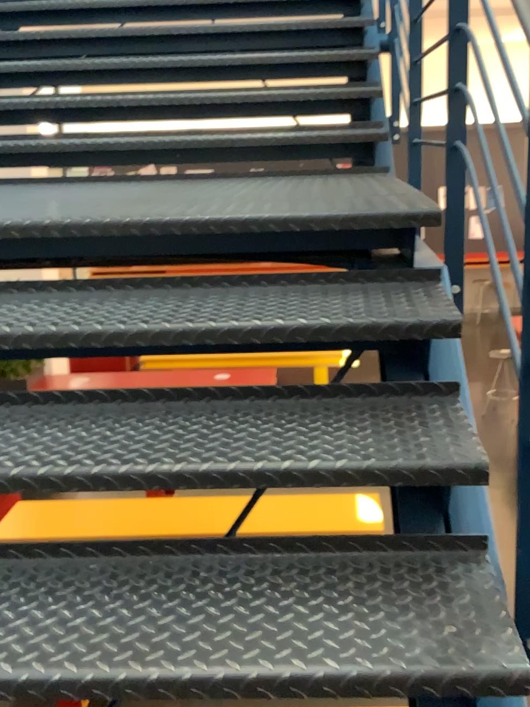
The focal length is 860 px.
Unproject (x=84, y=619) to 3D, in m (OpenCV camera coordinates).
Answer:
(-0.26, 0.39, 1.28)

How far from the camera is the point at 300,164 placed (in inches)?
132

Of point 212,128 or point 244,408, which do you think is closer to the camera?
point 244,408

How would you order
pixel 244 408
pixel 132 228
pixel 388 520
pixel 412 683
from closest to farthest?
1. pixel 412 683
2. pixel 388 520
3. pixel 244 408
4. pixel 132 228

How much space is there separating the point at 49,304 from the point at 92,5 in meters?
3.31

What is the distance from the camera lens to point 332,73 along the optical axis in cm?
386

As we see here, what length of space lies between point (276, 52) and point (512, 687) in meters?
3.39

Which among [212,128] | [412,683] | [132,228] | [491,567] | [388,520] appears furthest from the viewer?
[212,128]

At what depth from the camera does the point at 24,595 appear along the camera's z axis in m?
1.35

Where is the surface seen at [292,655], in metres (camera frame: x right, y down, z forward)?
(0.04, 0.40, 1.15)

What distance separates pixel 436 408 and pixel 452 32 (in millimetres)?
1009

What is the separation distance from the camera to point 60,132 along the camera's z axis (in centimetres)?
358

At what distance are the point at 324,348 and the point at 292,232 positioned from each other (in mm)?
308

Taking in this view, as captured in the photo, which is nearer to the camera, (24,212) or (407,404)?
(407,404)

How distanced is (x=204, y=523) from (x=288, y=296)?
1.66 ft

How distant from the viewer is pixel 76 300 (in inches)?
68.0

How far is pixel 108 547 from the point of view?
148cm

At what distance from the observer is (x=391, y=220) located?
188cm

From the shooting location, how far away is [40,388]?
69.0 inches

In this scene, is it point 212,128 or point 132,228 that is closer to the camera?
point 132,228

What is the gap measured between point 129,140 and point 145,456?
226 cm

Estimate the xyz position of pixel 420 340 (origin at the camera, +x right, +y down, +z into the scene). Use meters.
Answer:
(0.31, -0.03, 1.71)

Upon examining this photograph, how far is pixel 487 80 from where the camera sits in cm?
158
